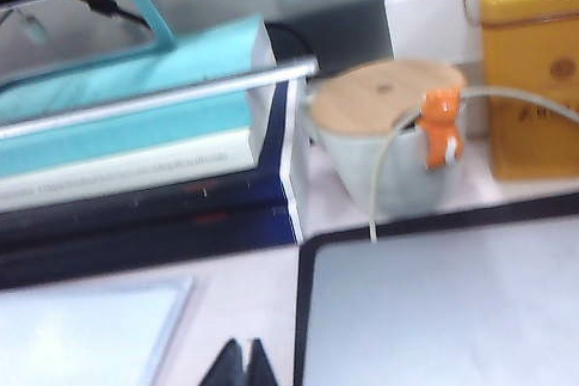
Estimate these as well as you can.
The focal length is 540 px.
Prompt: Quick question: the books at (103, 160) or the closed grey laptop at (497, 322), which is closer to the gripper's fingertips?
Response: closed grey laptop

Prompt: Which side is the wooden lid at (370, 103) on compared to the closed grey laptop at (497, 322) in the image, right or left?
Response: left

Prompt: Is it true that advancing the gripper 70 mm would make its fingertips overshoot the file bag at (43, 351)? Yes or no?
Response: No.

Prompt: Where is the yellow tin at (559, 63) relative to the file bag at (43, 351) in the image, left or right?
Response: right

